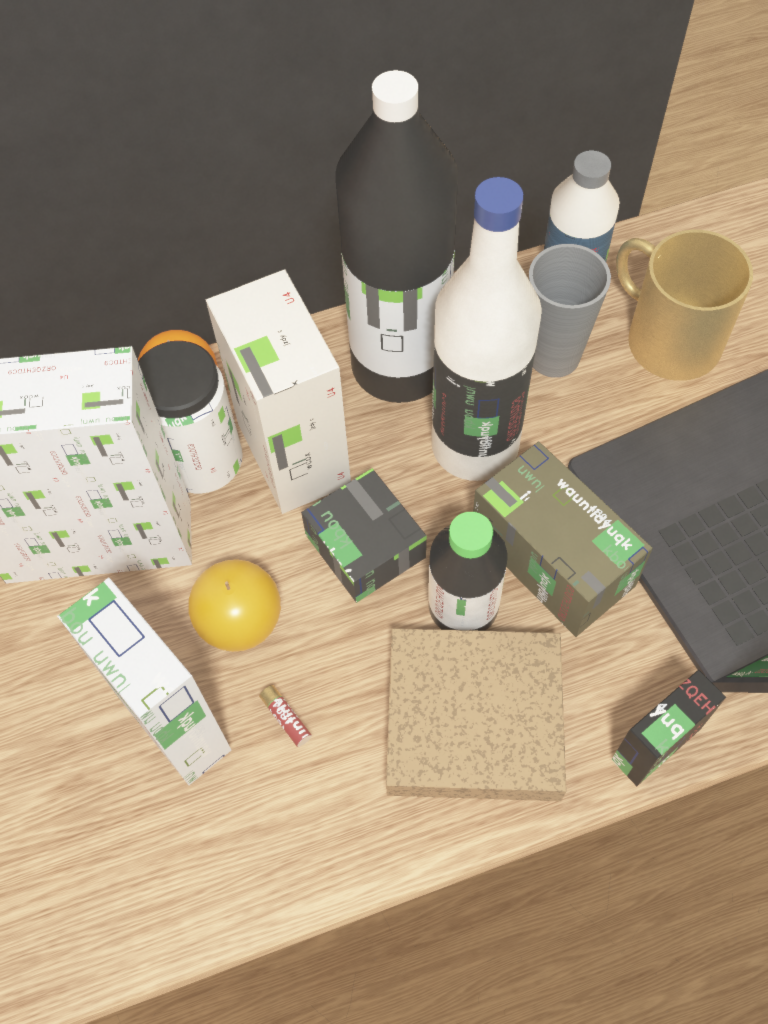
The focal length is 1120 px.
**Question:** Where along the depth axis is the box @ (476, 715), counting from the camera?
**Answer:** About 82.4 centimetres

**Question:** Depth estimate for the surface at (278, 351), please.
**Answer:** About 80.3 centimetres

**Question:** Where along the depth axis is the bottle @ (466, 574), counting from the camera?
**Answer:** About 79.7 centimetres

